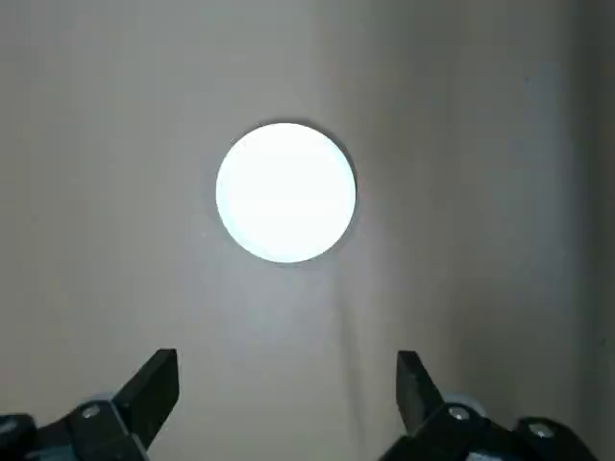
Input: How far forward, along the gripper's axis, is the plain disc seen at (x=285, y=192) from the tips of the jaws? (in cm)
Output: 35.7
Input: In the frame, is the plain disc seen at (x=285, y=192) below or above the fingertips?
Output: Above
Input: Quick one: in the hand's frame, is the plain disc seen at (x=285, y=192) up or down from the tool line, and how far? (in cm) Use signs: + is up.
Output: 6.4
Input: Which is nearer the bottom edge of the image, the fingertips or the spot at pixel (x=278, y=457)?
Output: The spot at pixel (x=278, y=457)
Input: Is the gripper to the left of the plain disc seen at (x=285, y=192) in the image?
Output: No
